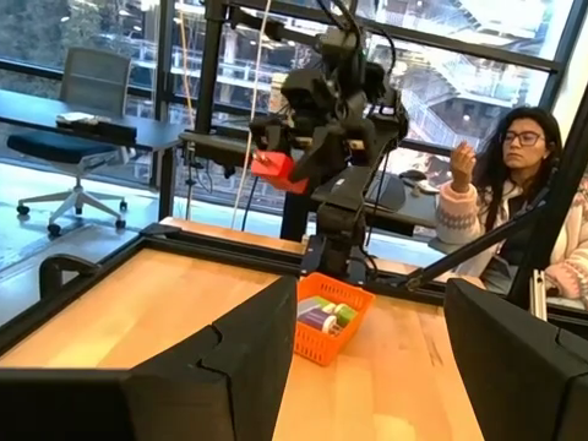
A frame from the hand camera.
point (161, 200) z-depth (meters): 2.38
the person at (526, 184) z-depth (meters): 1.25
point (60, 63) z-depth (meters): 3.37
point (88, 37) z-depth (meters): 3.32
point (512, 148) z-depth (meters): 1.21
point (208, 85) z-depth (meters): 1.16
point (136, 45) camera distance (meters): 3.33
